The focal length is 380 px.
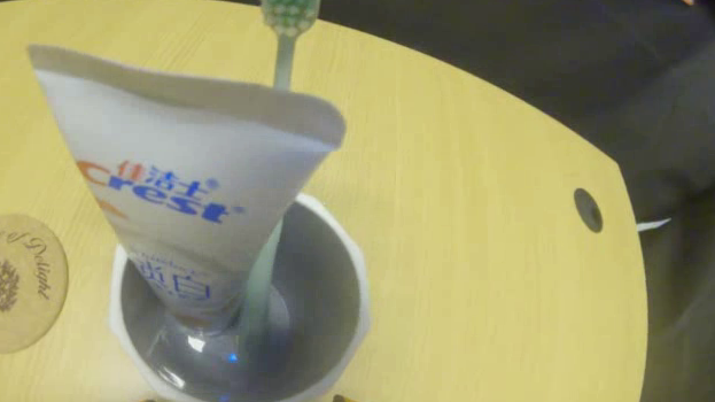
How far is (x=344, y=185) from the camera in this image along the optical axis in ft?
0.802

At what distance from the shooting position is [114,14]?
0.900ft

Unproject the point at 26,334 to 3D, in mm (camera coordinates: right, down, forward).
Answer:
(-171, 75, 124)

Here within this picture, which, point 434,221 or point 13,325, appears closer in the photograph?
point 13,325

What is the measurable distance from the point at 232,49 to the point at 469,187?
0.232 meters

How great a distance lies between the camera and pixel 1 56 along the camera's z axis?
8.09 inches

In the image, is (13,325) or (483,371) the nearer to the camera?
(13,325)

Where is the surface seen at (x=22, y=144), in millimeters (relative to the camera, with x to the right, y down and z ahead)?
(-223, -60, 176)

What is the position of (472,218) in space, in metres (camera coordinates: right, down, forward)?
(0.088, 0.012, 0.272)

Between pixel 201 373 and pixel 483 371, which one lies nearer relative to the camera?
pixel 201 373

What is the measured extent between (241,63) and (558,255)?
324 millimetres

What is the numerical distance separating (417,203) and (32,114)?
0.294m

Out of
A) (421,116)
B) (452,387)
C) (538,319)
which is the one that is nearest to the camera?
(452,387)

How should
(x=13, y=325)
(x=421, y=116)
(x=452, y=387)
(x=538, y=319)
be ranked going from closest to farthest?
(x=13, y=325), (x=452, y=387), (x=538, y=319), (x=421, y=116)

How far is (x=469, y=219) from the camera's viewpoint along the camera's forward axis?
27.0 cm

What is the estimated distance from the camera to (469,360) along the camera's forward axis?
213 millimetres

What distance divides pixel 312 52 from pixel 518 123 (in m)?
0.229

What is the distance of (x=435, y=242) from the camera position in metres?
0.247

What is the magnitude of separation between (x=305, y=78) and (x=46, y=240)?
23.5 cm

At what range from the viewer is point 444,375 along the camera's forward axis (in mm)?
202

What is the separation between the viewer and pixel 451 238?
0.254m

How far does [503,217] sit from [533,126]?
176 millimetres

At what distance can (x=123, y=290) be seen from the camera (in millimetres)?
86
